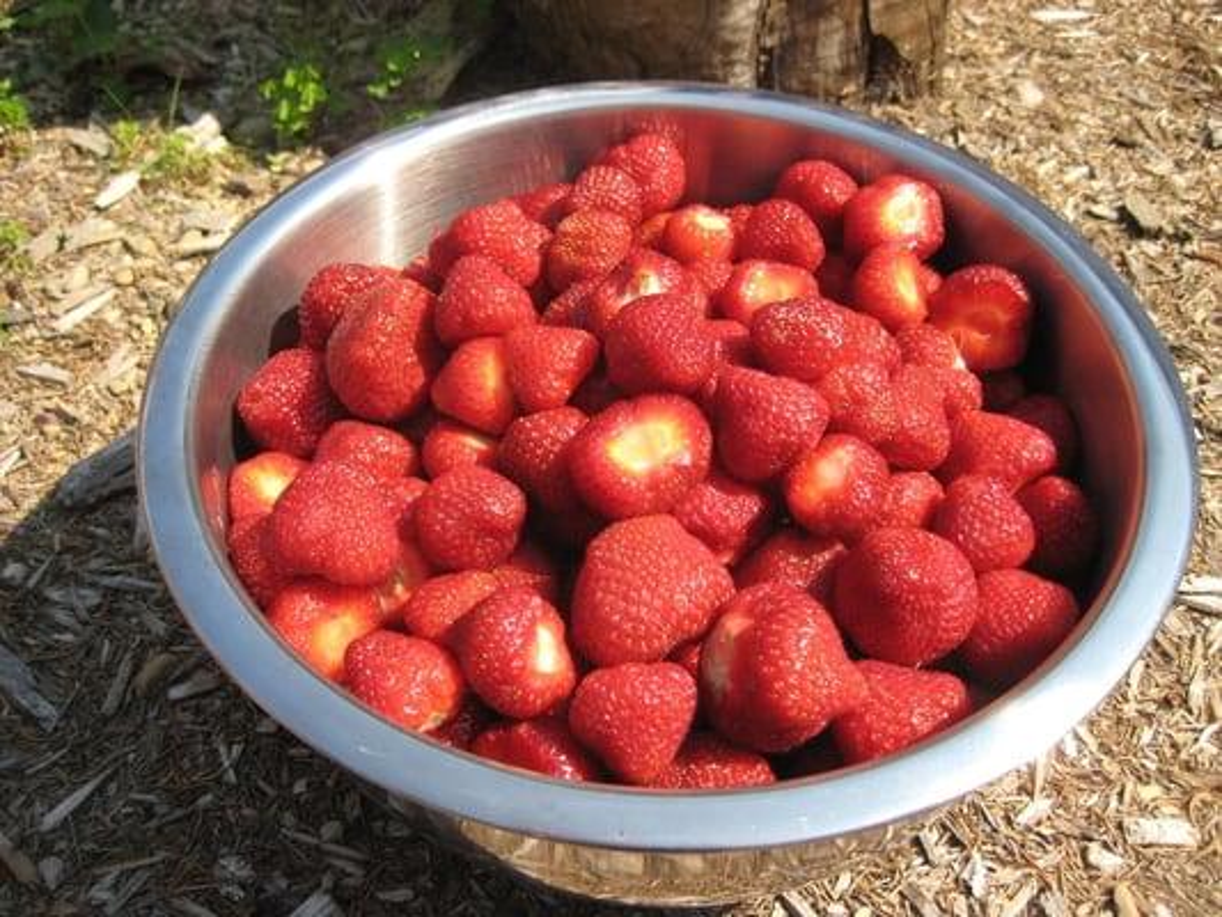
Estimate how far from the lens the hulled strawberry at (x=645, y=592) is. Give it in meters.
0.498
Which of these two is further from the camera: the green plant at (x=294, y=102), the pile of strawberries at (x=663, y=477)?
green plant
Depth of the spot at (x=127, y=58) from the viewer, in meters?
0.893
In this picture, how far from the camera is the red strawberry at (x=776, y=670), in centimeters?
48.1
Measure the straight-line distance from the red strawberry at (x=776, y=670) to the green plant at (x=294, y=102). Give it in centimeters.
45.8
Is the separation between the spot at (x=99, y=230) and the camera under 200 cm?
yes
